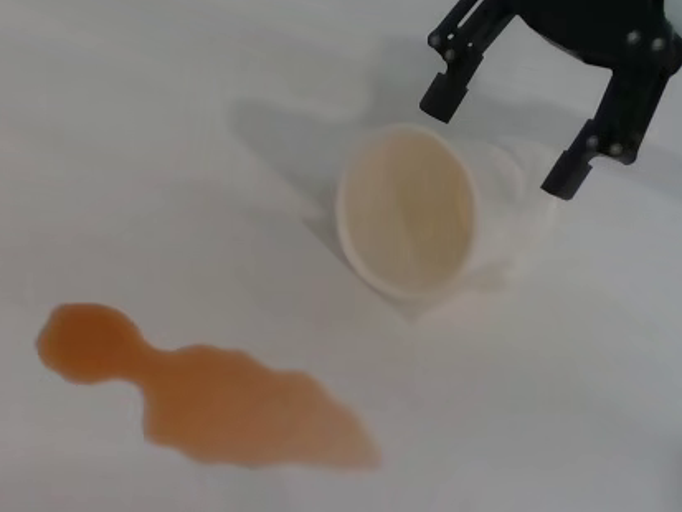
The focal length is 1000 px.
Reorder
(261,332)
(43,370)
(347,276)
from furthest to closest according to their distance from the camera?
1. (347,276)
2. (261,332)
3. (43,370)

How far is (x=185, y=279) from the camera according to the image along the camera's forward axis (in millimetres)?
395

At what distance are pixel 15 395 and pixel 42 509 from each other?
45 millimetres

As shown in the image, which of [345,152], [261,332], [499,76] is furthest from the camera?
[499,76]

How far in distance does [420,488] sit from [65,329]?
135 mm

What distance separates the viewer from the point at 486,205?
510mm

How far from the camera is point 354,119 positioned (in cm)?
54.1

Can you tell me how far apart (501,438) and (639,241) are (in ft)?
0.645

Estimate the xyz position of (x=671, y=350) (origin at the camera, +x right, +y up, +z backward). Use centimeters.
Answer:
(15.1, -4.3, -45.7)

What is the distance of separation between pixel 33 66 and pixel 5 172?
90 millimetres

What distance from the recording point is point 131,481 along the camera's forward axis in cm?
31.2

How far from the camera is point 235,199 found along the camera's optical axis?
1.471 ft

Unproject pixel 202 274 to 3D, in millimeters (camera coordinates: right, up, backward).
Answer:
(-55, -8, -400)

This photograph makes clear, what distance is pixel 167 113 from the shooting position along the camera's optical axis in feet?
1.603

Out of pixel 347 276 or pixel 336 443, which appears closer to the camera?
pixel 336 443

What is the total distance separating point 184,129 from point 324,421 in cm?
18.7

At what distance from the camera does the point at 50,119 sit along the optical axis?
455 mm

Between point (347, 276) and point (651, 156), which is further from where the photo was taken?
point (651, 156)

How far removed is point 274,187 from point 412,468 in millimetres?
166

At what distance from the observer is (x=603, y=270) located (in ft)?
1.624

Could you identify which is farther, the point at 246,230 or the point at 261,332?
the point at 246,230

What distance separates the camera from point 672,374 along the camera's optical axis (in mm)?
443

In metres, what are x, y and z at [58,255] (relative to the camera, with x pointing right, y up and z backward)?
(-0.107, 0.000, -0.385)
